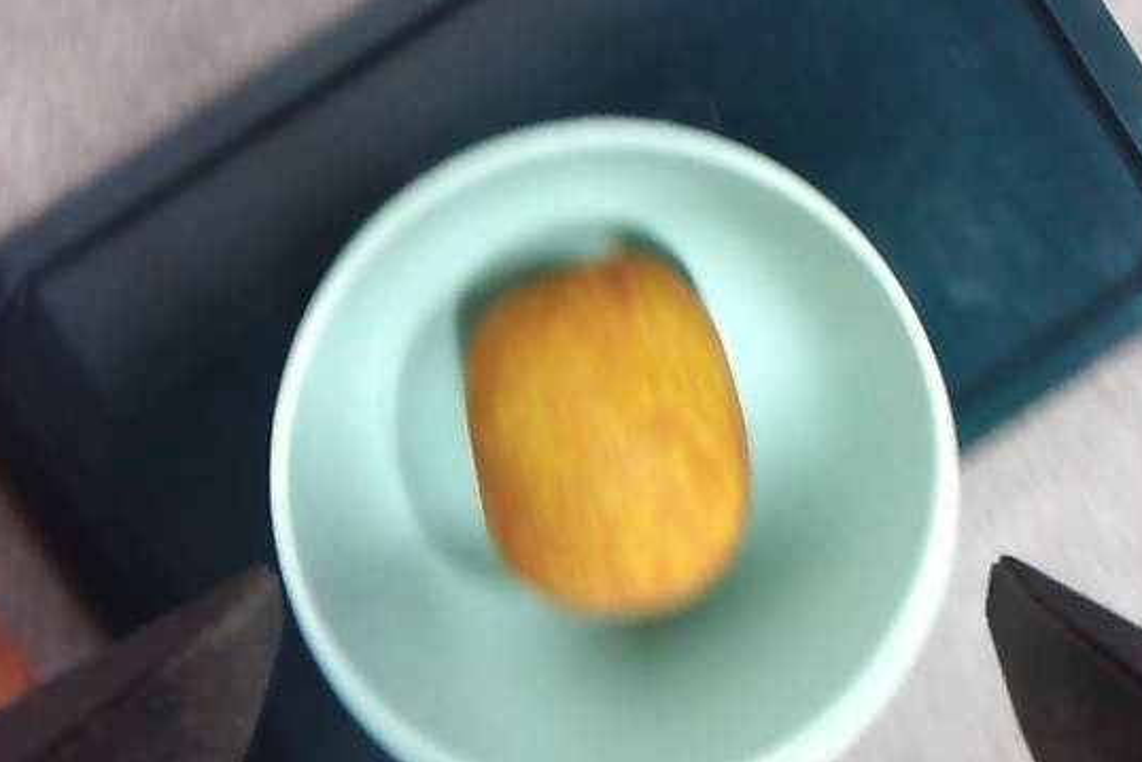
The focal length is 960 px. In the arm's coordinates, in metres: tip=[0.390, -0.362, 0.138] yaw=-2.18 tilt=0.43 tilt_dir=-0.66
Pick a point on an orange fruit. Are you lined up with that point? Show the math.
Orange fruit: pixel (610, 436)
Spot straight below the gripper: (637, 535)
Gap right in the picture ≈ -0.006 m
Gap up in the picture ≈ 0.019 m
Picture right, in the arm's axes = (cos(yaw), sin(yaw)) = (cos(-2.18), sin(-2.18)) = (-0.572, -0.820)
Picture up, in the arm's axes = (-sin(yaw), cos(yaw)) = (0.820, -0.572)
Move = gap right * picture right + gap up * picture up = -0.006 * (-0.572, -0.820) + 0.019 * (0.820, -0.572) = (0.019, -0.006) m
Goal = tip + move = (0.390, -0.362) + (0.019, -0.006) = (0.409, -0.368) m
Distance to move = sqrt(0.019^2 + (-0.006)^2) = 0.01992 m
Lined up (within 0.02 m)? 0.01992 < 0.02, so yes
